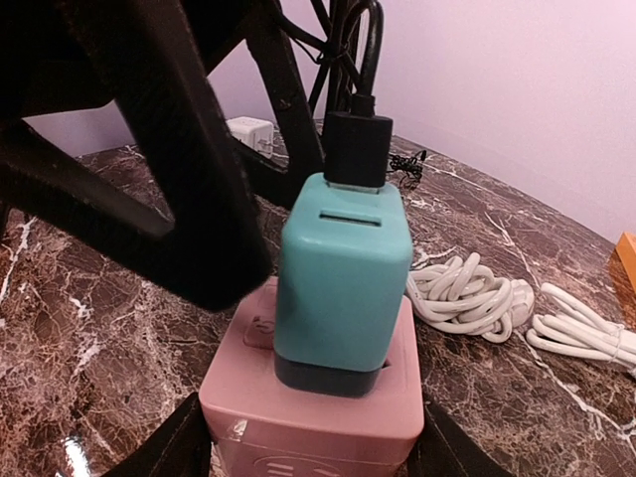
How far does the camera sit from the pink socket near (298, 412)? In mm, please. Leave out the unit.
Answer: 74
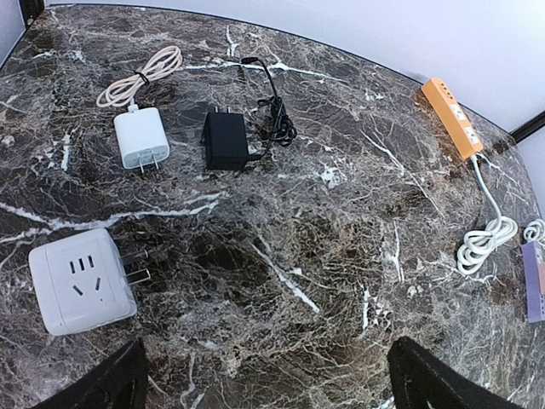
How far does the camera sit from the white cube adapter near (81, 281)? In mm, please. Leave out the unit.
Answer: 144
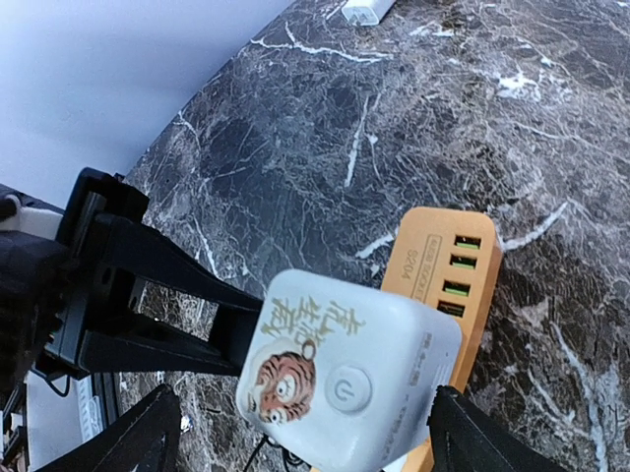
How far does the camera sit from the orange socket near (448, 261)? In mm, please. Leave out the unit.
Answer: 142
